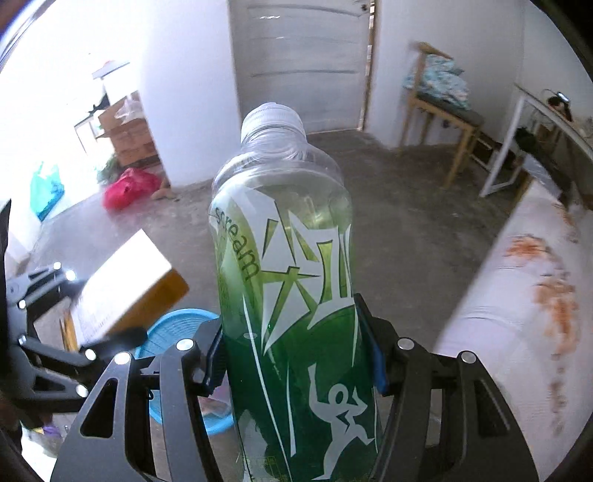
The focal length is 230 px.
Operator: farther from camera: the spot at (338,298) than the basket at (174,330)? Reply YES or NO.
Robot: NO
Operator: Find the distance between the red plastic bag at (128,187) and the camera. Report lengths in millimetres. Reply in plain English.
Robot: In camera coordinates, the red plastic bag at (128,187) has a depth of 854 millimetres.
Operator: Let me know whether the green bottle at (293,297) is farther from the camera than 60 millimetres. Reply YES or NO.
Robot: YES
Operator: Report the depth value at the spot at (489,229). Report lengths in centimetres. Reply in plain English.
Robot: The z-distance from the camera to the spot at (489,229) is 82.5 centimetres.
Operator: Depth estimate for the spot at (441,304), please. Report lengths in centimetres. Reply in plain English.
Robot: The distance from the camera to the spot at (441,304) is 61.4 centimetres.
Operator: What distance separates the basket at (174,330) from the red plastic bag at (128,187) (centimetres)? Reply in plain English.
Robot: Between the basket at (174,330) and the red plastic bag at (128,187), the distance is 83.5 centimetres.
